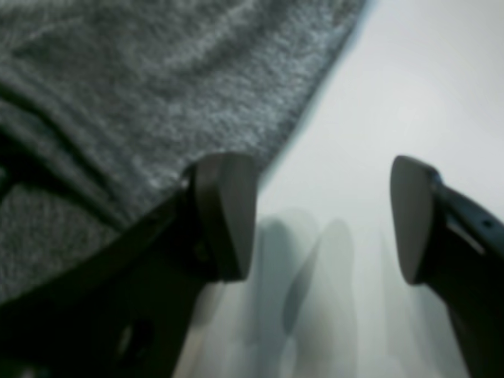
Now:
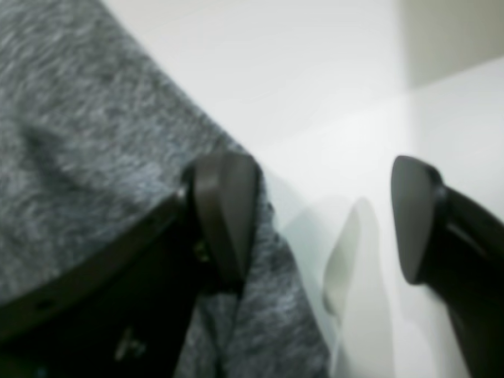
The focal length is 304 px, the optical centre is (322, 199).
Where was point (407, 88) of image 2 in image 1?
out of view
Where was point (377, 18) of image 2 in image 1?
out of view
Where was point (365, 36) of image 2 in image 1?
out of view
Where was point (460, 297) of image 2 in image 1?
on the gripper
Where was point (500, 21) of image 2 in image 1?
out of view
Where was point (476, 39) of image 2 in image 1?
out of view
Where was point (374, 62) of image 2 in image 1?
out of view
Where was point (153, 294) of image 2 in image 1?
on the gripper
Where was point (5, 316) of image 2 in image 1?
on the gripper
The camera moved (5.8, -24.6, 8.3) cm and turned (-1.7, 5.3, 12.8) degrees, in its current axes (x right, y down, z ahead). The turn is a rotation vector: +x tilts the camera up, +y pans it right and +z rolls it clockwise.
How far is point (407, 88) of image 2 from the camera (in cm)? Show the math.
Same point in image 1: out of view, so can't triangulate
Depth ≈ 14.6 cm
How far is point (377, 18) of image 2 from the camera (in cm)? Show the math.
Same point in image 1: out of view, so can't triangulate
Depth ≈ 15.1 cm
